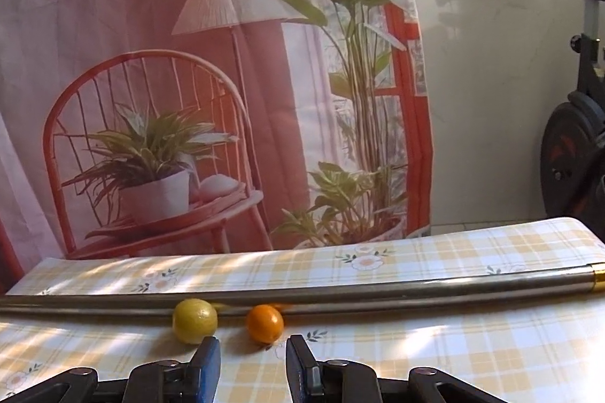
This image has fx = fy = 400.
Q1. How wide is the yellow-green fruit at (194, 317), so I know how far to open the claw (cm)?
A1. Around 4.6 cm

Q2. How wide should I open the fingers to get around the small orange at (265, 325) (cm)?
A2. Around 3.7 cm

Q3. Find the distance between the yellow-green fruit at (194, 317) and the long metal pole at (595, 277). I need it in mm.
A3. Around 429 mm

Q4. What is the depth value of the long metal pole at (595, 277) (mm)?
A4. Around 305 mm

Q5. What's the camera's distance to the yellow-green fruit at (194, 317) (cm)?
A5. Around 39.2 cm

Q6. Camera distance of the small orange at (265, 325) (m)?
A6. Around 0.377 m

